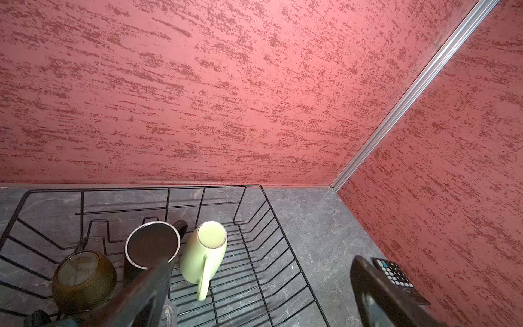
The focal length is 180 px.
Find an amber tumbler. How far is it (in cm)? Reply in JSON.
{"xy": [83, 277], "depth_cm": 24.9}
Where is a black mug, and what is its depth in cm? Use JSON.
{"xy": [152, 246], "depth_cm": 29.8}
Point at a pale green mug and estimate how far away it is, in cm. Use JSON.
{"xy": [203, 255], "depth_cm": 32.5}
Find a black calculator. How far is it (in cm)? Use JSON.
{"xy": [396, 274], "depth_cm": 64.0}
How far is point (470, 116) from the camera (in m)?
0.595
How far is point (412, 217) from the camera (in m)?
0.709
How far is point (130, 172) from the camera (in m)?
0.497
